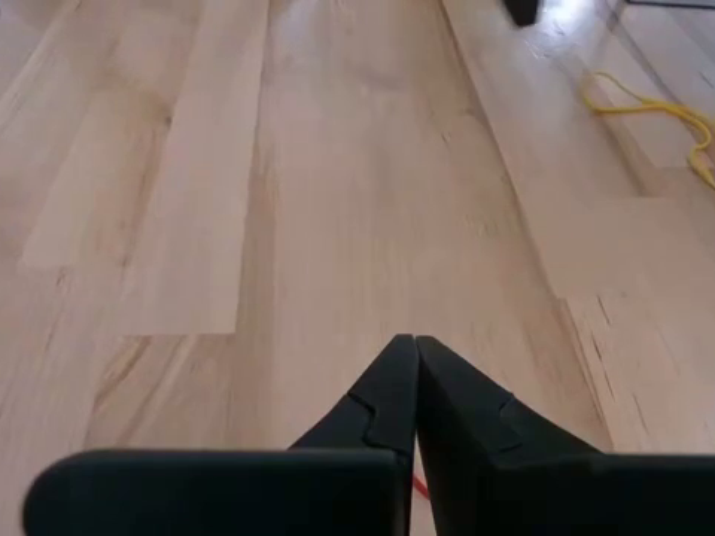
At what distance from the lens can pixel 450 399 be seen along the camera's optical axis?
2.87 inches

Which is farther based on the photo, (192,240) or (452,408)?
(192,240)

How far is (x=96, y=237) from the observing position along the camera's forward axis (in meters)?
0.22

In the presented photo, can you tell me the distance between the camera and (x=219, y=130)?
0.885 feet

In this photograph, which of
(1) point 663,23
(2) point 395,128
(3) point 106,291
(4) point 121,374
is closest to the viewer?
(4) point 121,374

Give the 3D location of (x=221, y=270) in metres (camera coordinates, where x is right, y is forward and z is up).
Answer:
(-0.059, 0.211, -0.001)

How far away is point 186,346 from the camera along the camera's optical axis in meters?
0.19

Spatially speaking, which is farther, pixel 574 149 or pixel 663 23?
pixel 663 23

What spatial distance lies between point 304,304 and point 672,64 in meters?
0.35

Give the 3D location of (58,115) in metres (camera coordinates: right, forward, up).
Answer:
(-0.163, 0.268, 0.083)

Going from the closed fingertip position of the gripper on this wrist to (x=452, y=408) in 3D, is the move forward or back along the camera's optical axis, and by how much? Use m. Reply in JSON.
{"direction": "back", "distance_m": 0.038}

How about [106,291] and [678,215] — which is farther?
[678,215]

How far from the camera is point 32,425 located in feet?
0.54

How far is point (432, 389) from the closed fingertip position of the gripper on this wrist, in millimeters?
29

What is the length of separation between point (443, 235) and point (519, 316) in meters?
0.05

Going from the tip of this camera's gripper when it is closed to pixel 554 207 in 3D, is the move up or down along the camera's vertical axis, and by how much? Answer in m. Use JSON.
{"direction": "up", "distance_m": 0.051}

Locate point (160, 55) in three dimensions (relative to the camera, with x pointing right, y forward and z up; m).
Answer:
(-0.126, 0.312, 0.135)

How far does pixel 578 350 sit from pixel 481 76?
0.21 m

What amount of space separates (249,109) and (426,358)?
235 millimetres

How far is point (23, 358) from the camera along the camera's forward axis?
0.593 feet

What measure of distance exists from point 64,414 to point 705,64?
46.8cm

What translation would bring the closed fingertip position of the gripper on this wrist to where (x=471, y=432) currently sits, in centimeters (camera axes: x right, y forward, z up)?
(0.0, -4.5, -0.2)

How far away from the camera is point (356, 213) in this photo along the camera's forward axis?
0.24 meters

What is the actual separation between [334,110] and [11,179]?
0.17 m

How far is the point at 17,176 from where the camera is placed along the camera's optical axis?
23.7cm

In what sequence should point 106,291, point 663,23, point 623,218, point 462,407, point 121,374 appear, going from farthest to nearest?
point 663,23
point 623,218
point 106,291
point 121,374
point 462,407

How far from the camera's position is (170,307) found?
0.648 ft
